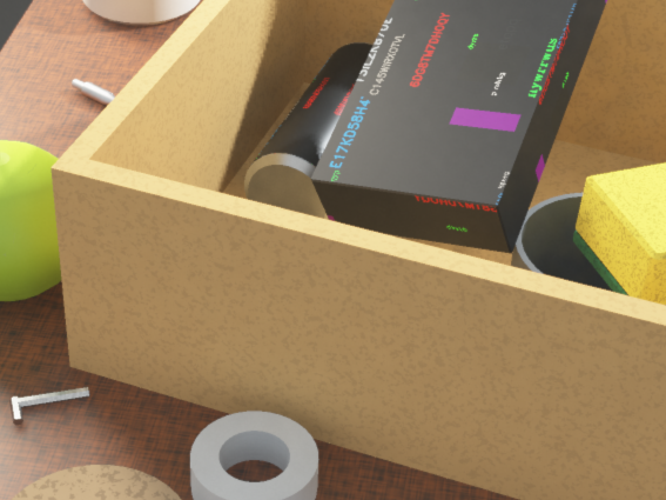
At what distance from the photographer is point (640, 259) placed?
65.8 centimetres

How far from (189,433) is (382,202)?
0.142 metres

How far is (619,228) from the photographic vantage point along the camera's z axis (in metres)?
0.670

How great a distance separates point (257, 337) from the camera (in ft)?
2.277

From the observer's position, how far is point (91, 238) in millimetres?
695

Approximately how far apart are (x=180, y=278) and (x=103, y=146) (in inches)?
2.77

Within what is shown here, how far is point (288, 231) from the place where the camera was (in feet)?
2.134

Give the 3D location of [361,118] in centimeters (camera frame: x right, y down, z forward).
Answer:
(1.4, -6.3, 73.7)

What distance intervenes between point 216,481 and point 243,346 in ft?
0.216

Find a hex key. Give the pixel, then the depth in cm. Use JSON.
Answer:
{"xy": [44, 400], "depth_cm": 72.9}

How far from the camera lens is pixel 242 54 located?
842 mm

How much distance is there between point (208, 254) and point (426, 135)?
0.122 meters

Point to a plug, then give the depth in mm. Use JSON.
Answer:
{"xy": [94, 92], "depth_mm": 935}

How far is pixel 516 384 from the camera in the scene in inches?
25.78

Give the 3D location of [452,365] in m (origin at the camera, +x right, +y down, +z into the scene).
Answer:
(0.052, 0.050, 0.662)

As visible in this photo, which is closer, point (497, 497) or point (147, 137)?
point (497, 497)

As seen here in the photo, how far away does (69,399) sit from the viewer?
733 mm
